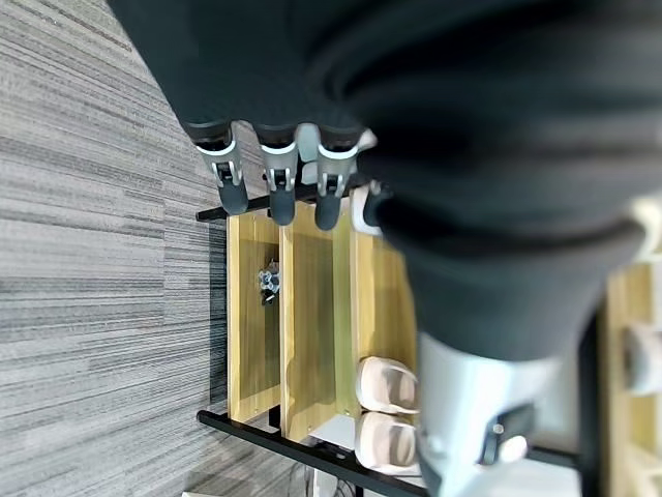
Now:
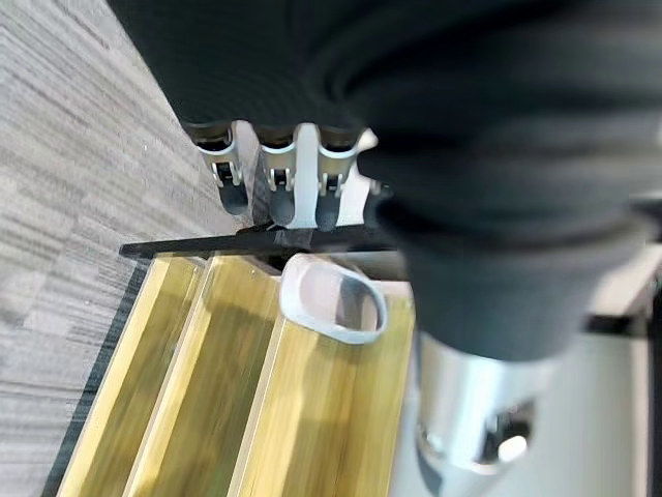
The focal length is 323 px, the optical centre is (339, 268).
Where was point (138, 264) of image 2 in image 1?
[210, 225]
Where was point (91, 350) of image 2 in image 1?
[205, 292]
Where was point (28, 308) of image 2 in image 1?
[162, 274]
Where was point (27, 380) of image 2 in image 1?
[179, 319]
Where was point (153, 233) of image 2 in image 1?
[211, 198]
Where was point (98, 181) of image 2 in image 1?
[165, 169]
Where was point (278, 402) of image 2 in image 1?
[360, 284]
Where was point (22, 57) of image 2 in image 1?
[80, 84]
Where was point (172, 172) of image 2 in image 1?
hidden
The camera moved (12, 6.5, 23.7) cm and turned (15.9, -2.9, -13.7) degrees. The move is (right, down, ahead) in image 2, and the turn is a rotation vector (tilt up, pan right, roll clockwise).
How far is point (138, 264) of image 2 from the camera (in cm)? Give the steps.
In image 1: (210, 225)
Lens distortion: small
Without the rotation = (210, 225) rotated by (-15.9, 2.9, 13.7) degrees = (233, 288)
Shift in x = 233 - 138 = 95 px
Pixels from centre = 233 - 339 = -106 px
Depth = (focal length * move right - pixels from centre * move ahead) / shift = (323 * 12 - (-106) * 23.7) / 95 = (3876 - (-2512.2)) / 95 = 6388.2 / 95 = 67.2 cm
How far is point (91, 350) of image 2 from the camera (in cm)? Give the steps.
In image 1: (205, 292)
Lens distortion: small
Without the rotation = (205, 292) rotated by (-15.9, 2.9, 13.7) degrees = (205, 352)
Shift in x = 205 - 91 = 114 px
Pixels from centre = 205 - 339 = -134 px
Depth = (focal length * move right - pixels from centre * move ahead) / shift = (323 * 12 - (-134) * 23.7) / 114 = (3876 - (-3175.8)) / 114 = 7051.8 / 114 = 61.9 cm
